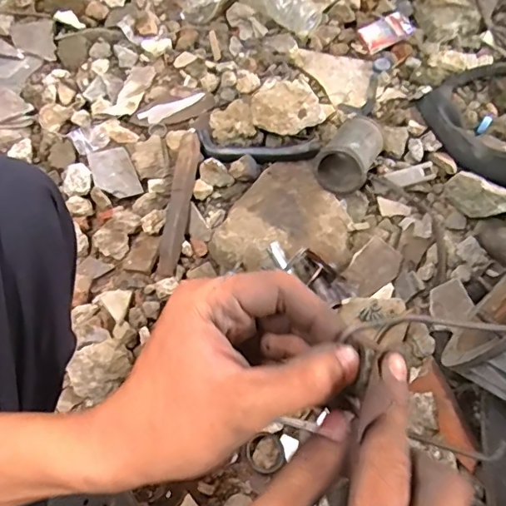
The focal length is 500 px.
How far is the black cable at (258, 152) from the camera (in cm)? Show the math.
Opposite edges: (197, 136), (320, 150)
True span ≈ 20.5 cm
Span in pixels = √((320 - 197)² + (150 - 136)²) = 124 px
Distance from the camera = focal length × true span / span in pixels = 500 × 20.5 / 124 = 82.7 cm
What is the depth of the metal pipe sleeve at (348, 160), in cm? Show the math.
Opposite edges: (378, 124), (324, 189)
True span ≈ 13.5 cm
Span in pixels = √((378 - 324)² + (189 - 124)²) = 85 px
Distance from the camera = focal length × true span / span in pixels = 500 × 13.5 / 85 = 79.4 cm
